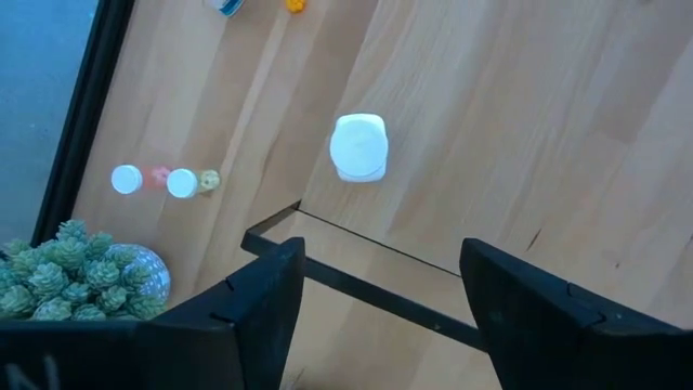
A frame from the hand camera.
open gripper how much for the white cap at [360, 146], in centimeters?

approximately 4 cm

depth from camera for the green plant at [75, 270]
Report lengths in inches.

approximately 12 in

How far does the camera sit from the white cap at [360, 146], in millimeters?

approximately 238 mm

